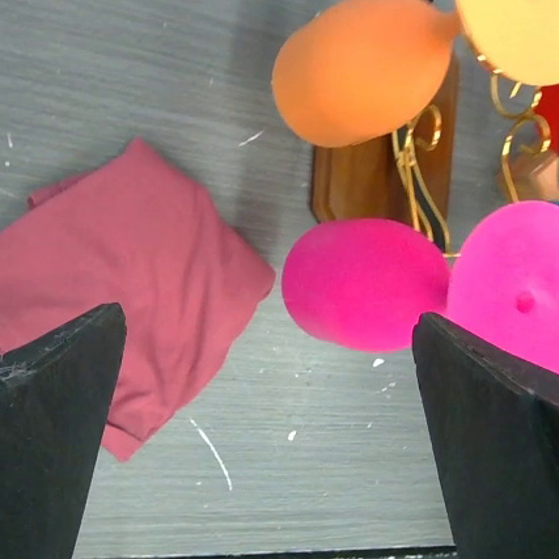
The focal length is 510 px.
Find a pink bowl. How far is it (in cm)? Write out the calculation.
Pixel: (360, 279)
Edge pixels: (365, 219), (365, 351)
Span in pixels = 351 - 219 = 132 px
Real span ≈ 7.2 cm
Depth = focal length · real span / span in pixels = 510 · 7.2 / 132 = 27.8 cm
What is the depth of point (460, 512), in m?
0.112
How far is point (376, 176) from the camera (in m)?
0.455
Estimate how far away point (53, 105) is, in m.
0.386
